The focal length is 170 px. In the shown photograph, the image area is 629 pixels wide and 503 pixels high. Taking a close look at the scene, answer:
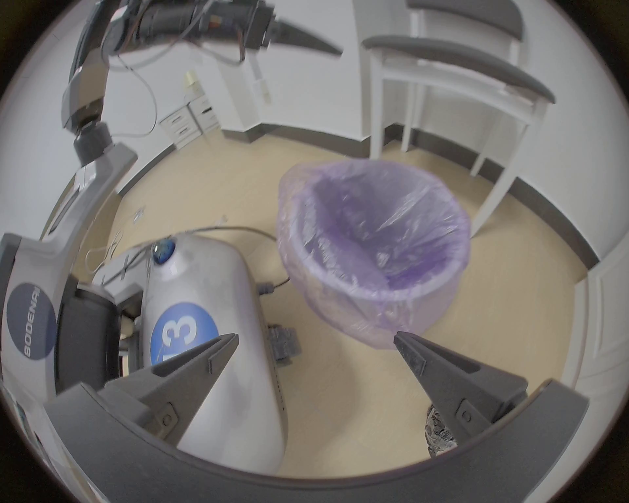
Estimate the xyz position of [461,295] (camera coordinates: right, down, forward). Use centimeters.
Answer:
(36.0, 10.7, 32.7)

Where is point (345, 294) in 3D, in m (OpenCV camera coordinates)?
(0.029, 0.039, 0.152)

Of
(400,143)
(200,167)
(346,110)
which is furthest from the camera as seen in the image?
(200,167)

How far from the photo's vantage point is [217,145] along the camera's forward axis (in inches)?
45.96

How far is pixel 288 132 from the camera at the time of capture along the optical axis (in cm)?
84.2

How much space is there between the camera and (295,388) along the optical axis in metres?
0.299

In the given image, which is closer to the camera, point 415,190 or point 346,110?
point 415,190

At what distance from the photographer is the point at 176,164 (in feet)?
4.136

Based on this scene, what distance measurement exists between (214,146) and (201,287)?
1.550m

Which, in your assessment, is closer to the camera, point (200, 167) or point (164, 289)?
point (164, 289)

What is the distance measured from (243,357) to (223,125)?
63.24 inches

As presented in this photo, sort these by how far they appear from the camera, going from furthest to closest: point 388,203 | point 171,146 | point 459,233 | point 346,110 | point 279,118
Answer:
point 171,146 → point 279,118 → point 346,110 → point 388,203 → point 459,233

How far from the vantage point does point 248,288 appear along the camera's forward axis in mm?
201

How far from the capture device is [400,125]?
63.0 centimetres

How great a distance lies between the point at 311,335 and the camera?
35.4 cm

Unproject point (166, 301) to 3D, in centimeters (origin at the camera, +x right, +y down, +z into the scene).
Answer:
(-18.2, 6.1, 16.3)

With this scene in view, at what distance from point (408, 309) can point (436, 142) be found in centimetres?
81.9

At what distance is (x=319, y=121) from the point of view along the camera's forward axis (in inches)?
25.27

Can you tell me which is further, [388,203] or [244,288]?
[388,203]

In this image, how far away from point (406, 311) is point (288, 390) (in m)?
0.315

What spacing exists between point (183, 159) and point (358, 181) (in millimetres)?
1860

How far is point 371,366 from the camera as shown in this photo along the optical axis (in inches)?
11.73

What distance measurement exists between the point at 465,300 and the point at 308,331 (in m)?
0.388
